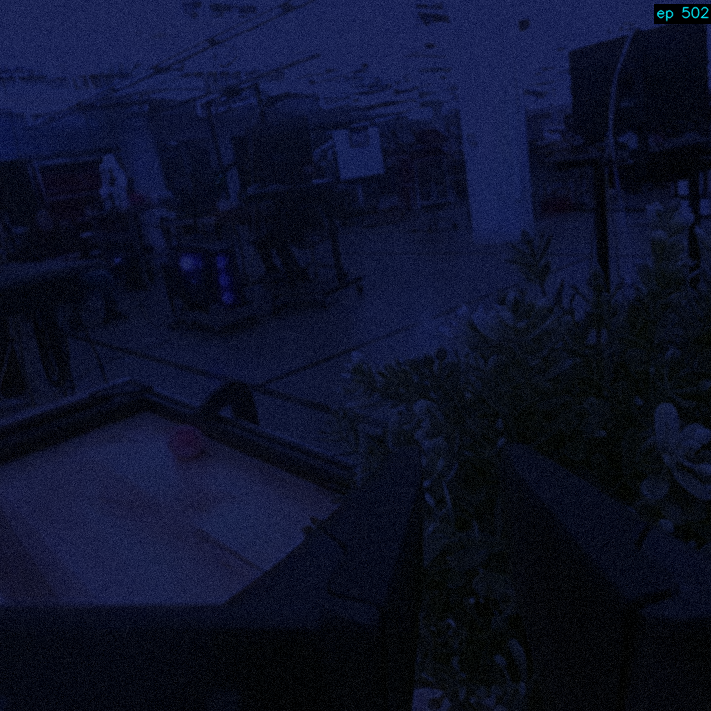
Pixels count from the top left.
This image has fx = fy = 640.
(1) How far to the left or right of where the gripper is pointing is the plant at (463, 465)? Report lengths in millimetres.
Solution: 5 millimetres to the right
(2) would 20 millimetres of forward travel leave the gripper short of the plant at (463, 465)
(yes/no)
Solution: Yes
